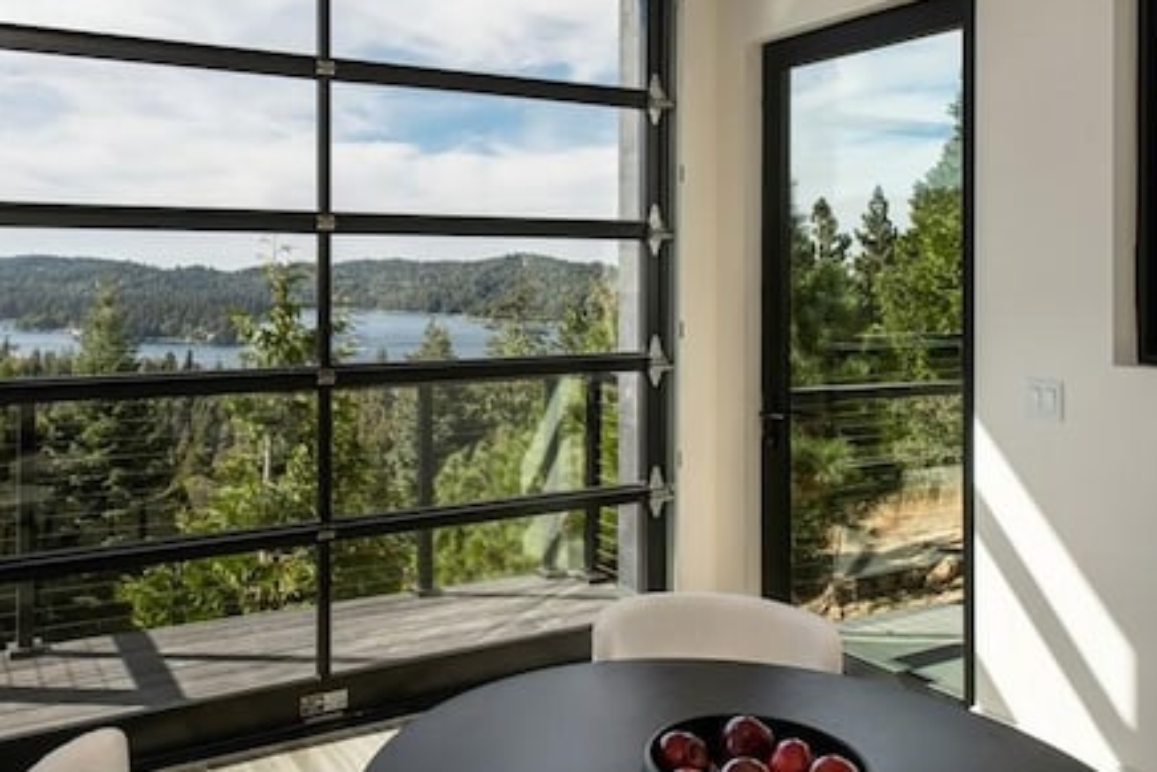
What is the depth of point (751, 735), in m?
1.439
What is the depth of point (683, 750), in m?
1.401
